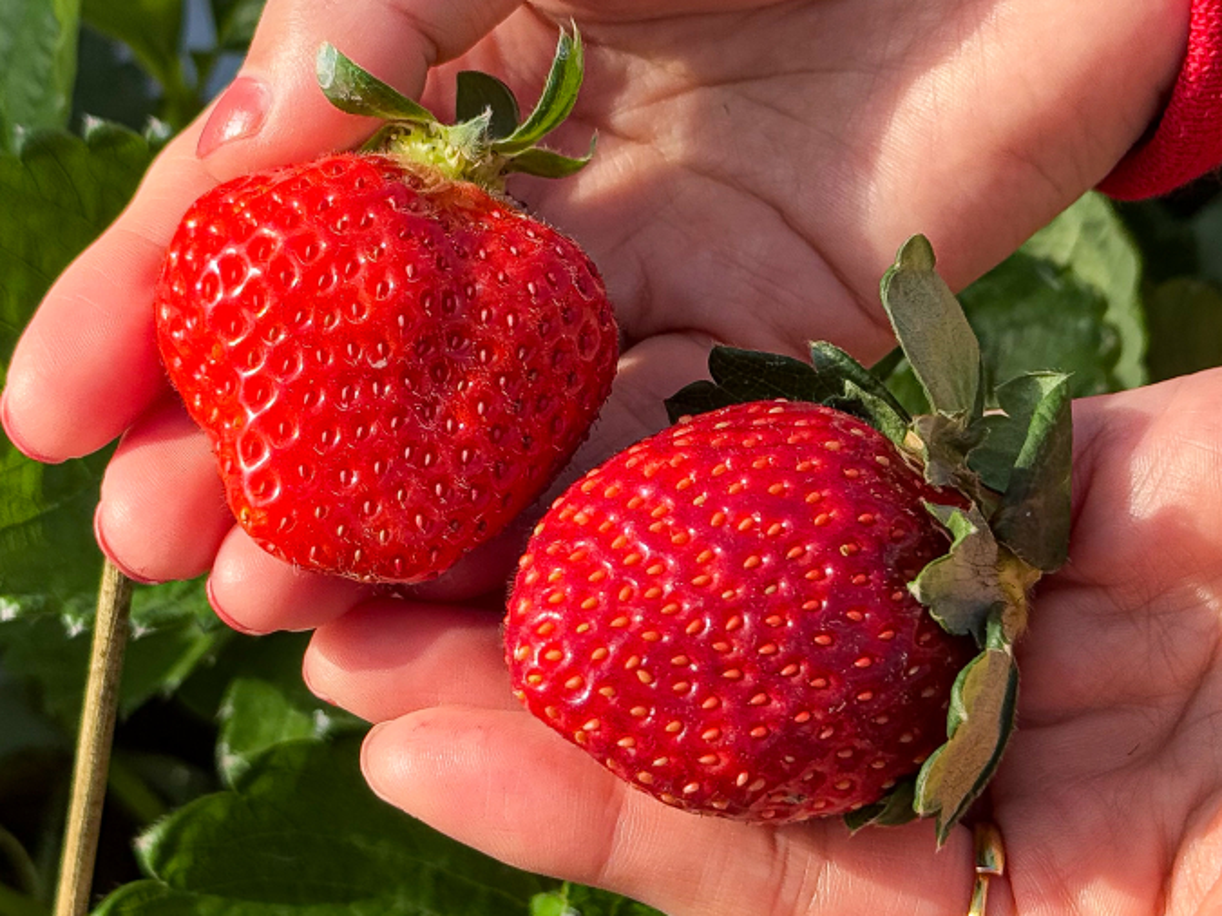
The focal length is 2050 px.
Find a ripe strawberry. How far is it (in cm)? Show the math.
Location: (390, 335)
Edges: (314, 563), (563, 37)
Span in the image = √((563 - 314)² + (563 - 37)²) = 582 px
Real span ≈ 6.8 cm
Depth = focal length · real span / span in the image = 2050 · 6.8 / 582 = 24.0 cm
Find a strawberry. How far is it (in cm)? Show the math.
Location: (804, 580)
Edges: (576, 743), (1065, 395)
Span in the image = √((1065 - 576)² + (743 - 395)²) = 600 px
Real span ≈ 6.7 cm
Depth = focal length · real span / span in the image = 2050 · 6.7 / 600 = 22.9 cm
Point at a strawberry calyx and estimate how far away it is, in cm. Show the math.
Location: (960, 464)
Edges: (900, 252), (992, 773)
Span in the image = √((992 - 900)² + (773 - 252)²) = 529 px
Real span ≈ 5.9 cm
Depth = focal length · real span / span in the image = 2050 · 5.9 / 529 = 22.9 cm
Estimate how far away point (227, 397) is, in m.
0.239
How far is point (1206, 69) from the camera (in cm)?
30.7
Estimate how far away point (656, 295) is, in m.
0.301
